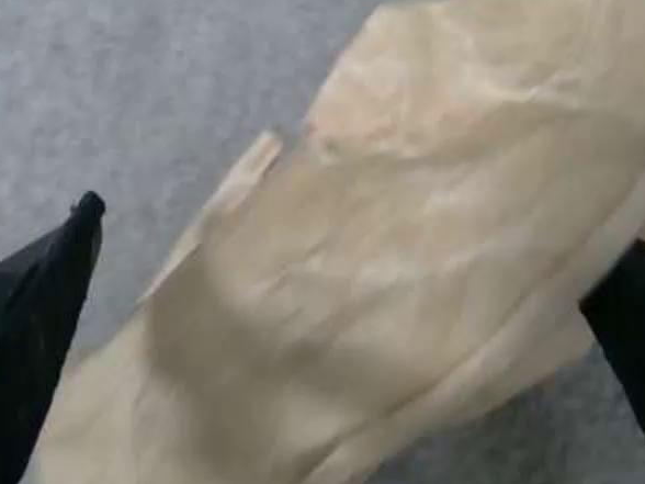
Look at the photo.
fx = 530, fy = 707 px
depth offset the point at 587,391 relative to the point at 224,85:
-2.4in
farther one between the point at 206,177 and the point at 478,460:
the point at 206,177
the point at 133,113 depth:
8.5in
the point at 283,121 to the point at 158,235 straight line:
2.3in
